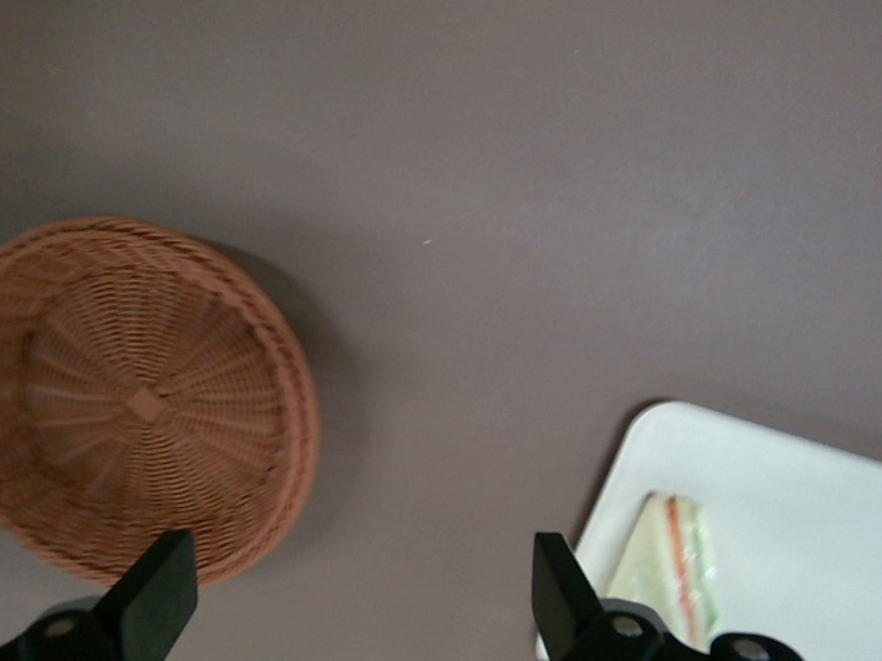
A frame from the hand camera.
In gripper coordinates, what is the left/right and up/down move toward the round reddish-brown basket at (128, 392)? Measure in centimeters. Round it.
Left: 21 cm, then down: 3 cm.
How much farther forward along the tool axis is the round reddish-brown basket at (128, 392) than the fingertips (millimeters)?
296 mm.
